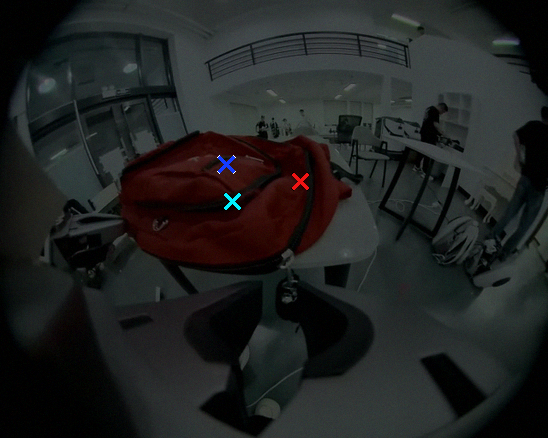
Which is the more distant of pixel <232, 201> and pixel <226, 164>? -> pixel <226, 164>
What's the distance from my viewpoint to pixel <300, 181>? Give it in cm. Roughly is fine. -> 20
